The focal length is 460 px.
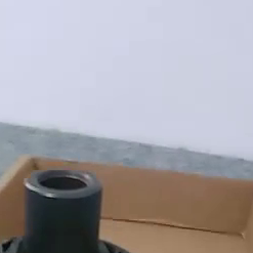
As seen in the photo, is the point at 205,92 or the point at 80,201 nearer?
the point at 80,201

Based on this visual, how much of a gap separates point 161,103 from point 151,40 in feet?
0.183

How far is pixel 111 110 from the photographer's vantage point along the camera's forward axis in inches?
17.03

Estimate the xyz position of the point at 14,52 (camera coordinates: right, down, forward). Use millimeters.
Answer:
(-106, -70, 437)

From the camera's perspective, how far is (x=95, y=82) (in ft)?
1.401

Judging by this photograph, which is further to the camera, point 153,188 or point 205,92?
point 205,92

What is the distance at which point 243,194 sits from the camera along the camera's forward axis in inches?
11.36

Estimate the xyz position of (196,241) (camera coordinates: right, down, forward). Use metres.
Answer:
(0.044, 0.072, 0.290)

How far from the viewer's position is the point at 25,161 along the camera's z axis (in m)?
0.290

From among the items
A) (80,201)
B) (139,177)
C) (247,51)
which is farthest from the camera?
(247,51)

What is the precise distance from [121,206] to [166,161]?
0.361 feet

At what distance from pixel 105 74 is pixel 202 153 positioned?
0.371 feet

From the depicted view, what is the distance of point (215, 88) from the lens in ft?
1.321

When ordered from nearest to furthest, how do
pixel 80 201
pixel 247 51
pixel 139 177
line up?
pixel 80 201, pixel 139 177, pixel 247 51

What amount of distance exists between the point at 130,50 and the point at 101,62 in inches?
1.13

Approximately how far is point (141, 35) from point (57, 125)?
12.2 cm

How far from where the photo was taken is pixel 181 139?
0.425 metres

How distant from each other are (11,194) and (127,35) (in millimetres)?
194

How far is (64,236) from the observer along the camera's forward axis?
0.106 meters

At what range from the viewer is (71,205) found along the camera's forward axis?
0.104 m

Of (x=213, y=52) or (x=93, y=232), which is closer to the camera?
(x=93, y=232)

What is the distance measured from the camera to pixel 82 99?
1.430ft

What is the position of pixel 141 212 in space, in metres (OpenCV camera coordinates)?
(0.010, 0.056, 0.301)
